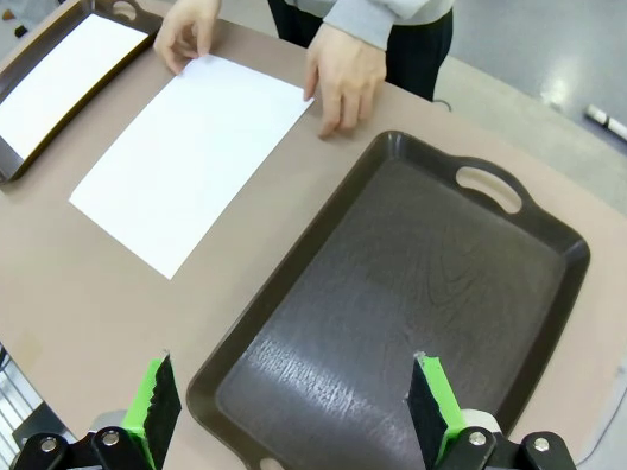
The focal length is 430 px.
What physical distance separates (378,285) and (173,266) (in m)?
0.231

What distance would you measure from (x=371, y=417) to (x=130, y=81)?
587 mm

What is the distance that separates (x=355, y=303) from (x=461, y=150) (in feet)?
0.769

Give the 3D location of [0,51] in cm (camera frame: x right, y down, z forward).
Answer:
(-207.2, -124.4, 212.6)

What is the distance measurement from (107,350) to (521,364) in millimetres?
454

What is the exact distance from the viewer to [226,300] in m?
0.454

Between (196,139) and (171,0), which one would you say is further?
(171,0)

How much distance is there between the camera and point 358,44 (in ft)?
1.474

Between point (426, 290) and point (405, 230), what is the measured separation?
0.232 feet

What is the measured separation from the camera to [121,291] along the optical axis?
467mm

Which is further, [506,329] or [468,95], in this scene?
[468,95]

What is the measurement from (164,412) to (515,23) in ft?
7.598

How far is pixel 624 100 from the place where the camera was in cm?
160.2

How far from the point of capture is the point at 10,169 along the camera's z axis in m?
0.559

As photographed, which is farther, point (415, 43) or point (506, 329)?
point (415, 43)

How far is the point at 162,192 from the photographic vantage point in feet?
1.694

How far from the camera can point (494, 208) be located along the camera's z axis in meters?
0.465

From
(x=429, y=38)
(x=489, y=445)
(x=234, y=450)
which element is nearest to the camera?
(x=489, y=445)

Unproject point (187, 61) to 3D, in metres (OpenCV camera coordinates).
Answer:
(-0.193, -0.270, 0.607)

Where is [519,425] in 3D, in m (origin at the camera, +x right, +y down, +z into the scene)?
(0.215, 0.195, 0.378)

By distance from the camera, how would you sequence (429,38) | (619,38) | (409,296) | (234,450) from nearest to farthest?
(234,450), (409,296), (429,38), (619,38)

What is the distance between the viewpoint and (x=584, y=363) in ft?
1.291

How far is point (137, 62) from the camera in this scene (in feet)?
2.042
